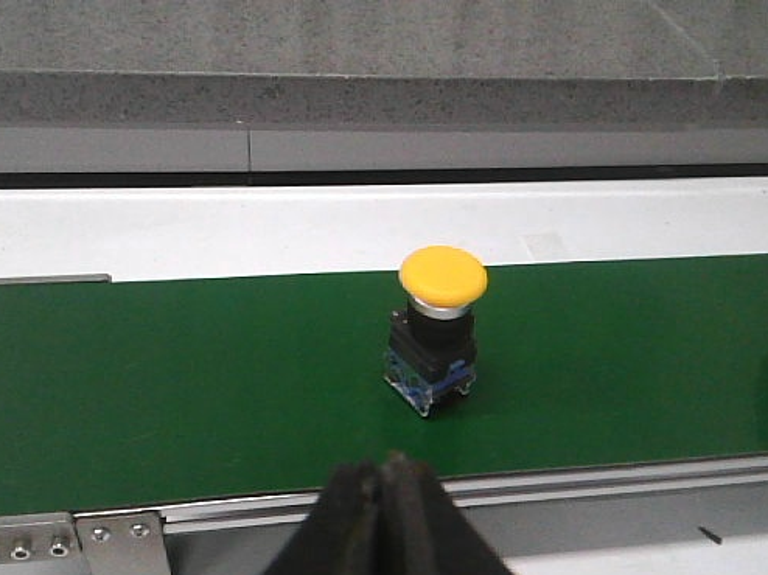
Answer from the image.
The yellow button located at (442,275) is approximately 4 centimeters in width.
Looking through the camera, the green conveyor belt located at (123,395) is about 36 centimeters away.
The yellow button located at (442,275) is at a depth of 33 centimeters.
